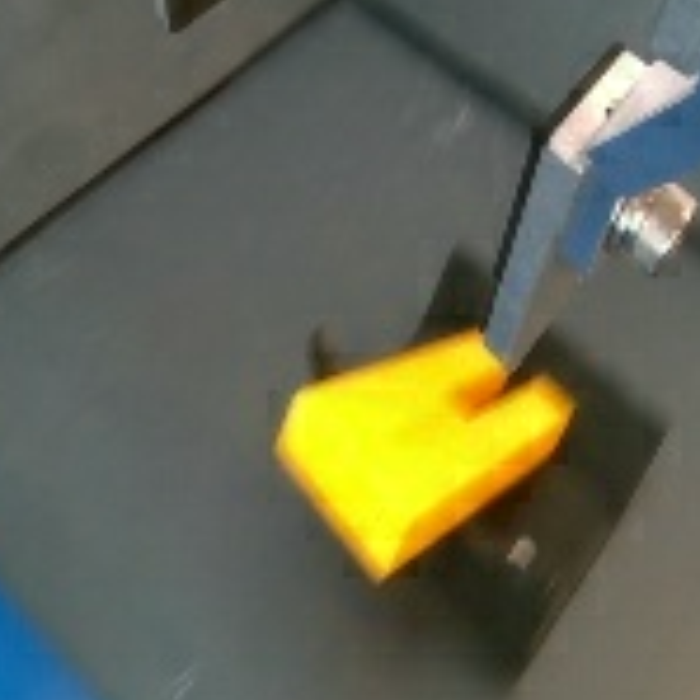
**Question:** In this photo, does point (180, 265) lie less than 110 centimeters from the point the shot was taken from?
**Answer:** yes

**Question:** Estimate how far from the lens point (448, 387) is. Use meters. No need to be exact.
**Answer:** 0.32

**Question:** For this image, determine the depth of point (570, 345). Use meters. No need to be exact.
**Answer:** 0.36

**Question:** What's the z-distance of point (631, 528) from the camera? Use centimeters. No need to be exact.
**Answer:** 36

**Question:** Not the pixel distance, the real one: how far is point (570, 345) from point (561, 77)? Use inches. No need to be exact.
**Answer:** 7

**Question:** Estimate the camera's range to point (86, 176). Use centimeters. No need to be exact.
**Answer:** 45

